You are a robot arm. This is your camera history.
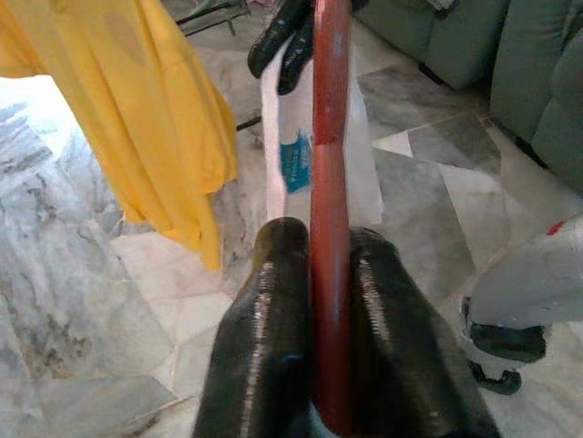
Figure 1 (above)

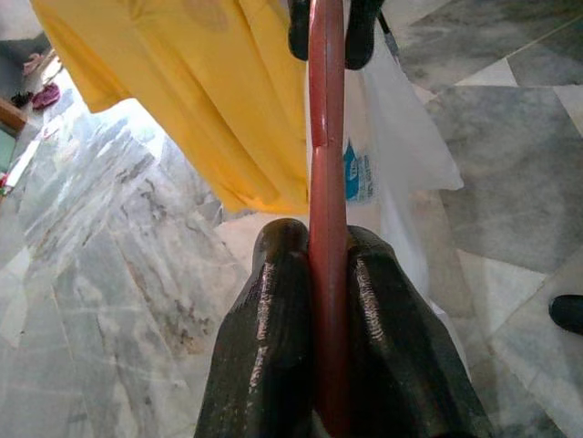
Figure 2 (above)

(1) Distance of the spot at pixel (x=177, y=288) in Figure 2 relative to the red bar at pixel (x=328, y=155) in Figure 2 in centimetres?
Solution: Estimated: 108.7 cm.
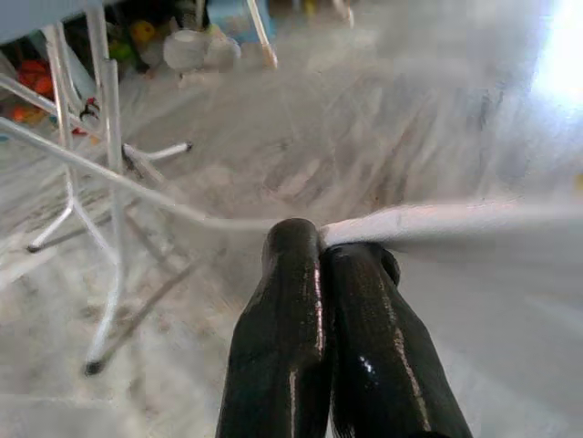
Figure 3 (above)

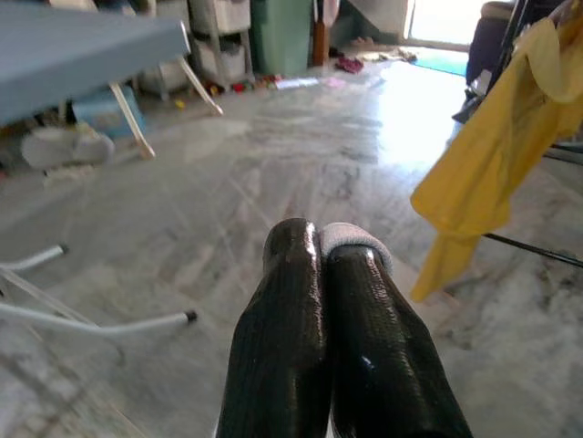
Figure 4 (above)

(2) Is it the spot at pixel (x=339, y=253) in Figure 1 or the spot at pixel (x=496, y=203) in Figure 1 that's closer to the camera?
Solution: That's the spot at pixel (x=339, y=253) in Figure 1.
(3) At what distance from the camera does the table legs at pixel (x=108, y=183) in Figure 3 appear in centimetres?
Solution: It's roughly 70.6 cm from the lens.
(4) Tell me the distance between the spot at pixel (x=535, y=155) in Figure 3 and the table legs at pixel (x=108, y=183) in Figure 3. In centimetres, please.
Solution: About 113.4 cm.
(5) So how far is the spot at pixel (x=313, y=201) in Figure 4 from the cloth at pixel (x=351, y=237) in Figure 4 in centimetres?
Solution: Roughly 129.7 cm.
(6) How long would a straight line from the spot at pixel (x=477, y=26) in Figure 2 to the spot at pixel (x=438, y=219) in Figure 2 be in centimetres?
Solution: Approximately 61.5 cm.
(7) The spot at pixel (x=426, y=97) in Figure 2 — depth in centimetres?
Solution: Roughly 102.5 cm from the viewpoint.
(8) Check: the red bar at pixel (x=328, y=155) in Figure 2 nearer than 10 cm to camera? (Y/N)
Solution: Y.
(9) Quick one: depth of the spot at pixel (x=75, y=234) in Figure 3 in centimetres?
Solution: Estimated at 112.2 cm.
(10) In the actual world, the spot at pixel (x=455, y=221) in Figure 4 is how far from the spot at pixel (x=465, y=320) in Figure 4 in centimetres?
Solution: ~49.4 cm
